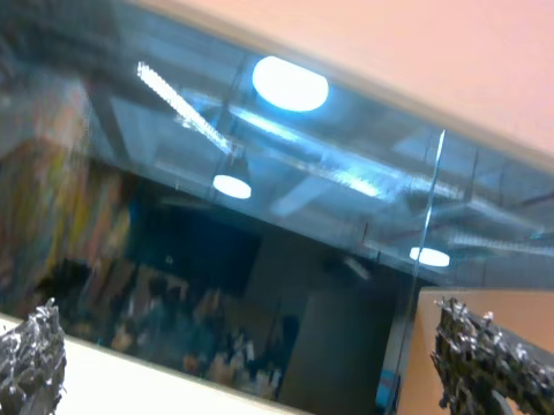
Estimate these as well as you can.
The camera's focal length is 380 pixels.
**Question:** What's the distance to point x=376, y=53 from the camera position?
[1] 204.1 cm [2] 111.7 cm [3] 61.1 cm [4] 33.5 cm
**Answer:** 2

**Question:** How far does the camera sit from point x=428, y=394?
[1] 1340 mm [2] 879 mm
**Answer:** 2

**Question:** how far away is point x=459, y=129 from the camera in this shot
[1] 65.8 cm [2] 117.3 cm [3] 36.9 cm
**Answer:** 2

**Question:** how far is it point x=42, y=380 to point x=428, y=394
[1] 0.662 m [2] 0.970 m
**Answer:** 2

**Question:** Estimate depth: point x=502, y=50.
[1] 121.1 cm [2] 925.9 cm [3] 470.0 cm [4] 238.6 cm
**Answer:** 1

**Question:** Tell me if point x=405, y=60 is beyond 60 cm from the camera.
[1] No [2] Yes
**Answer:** 2

